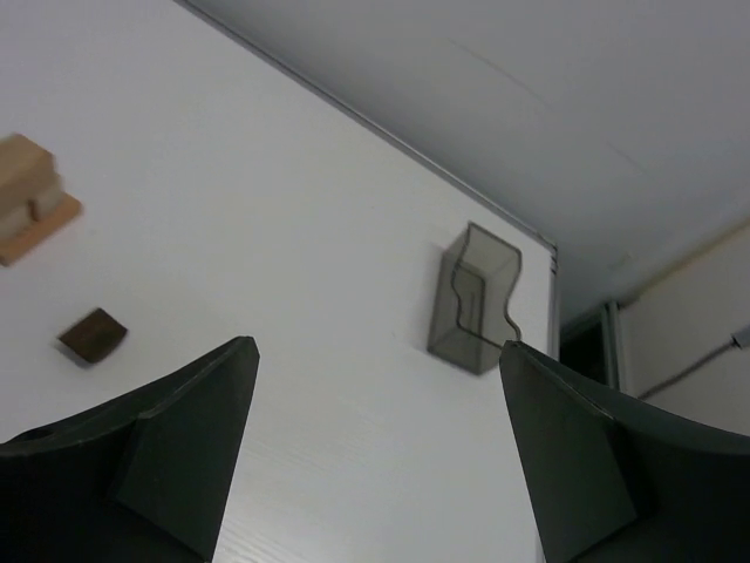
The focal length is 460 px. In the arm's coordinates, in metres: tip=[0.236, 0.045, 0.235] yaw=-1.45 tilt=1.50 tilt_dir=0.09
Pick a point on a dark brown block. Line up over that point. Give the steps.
Dark brown block: at (97, 333)
Spot straight below the gripper: (220, 504)
Error right in the image ~ -0.112 m
Error up in the image ~ 0.102 m
Image right, in the arm's axes = (cos(yaw), sin(yaw)) = (cos(-1.45), sin(-1.45)) = (0.121, -0.993)
Image up, in the arm's axes = (-sin(yaw), cos(yaw)) = (0.993, 0.121)
Move = error right * image right + error up * image up = -0.112 * (0.121, -0.993) + 0.102 * (0.993, 0.121) = (0.088, 0.124) m
Goal = tip + move = (0.236, 0.045) + (0.088, 0.124) = (0.324, 0.169) m
Length of the move = sqrt(0.088**2 + 0.124**2) = 0.152 m
Lined up before the move (within 0.02 m)? 0.152 >= 0.02, so no
